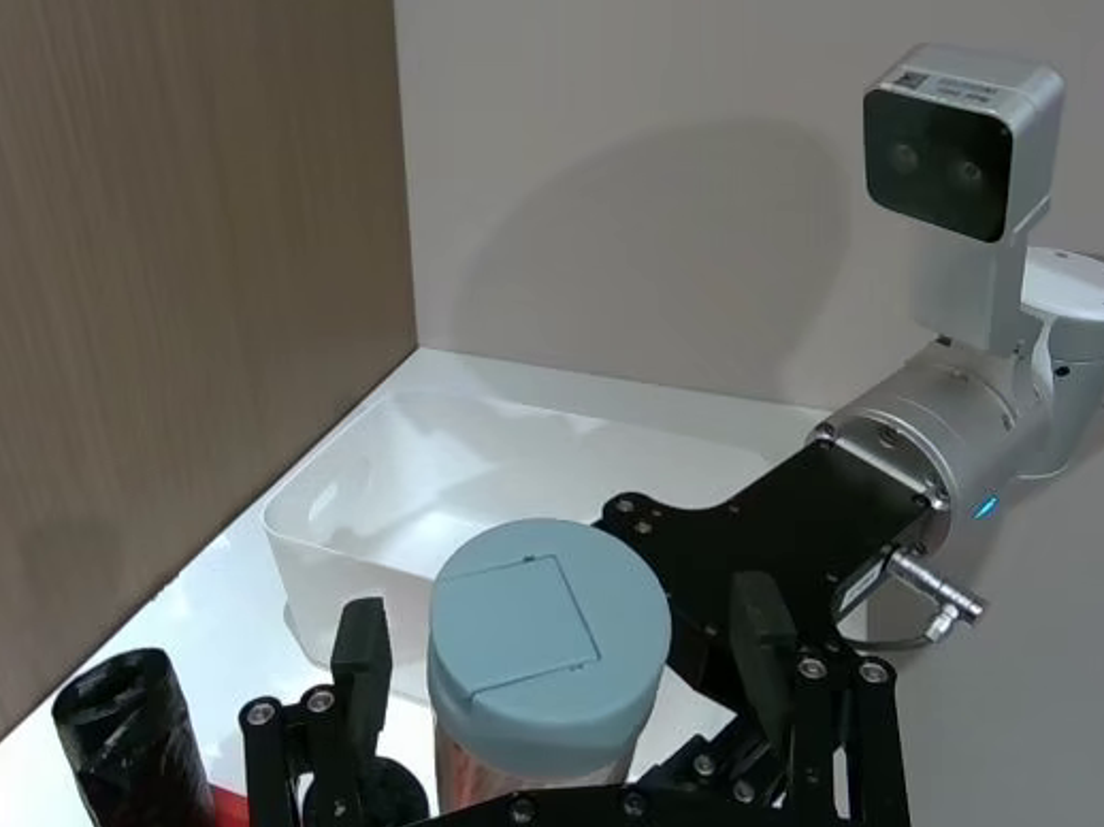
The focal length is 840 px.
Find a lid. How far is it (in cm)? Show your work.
Location: (548, 638)
Edge pixels: (429, 649), (668, 649)
Size in pixels = 668 - 429 = 239 px
True size: about 4.7 cm
Distance = focal length * true size / size in pixels = 840 * 4.7 / 239 = 16.5 cm
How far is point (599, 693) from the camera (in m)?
0.154
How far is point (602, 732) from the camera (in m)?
0.153
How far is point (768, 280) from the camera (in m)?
0.820
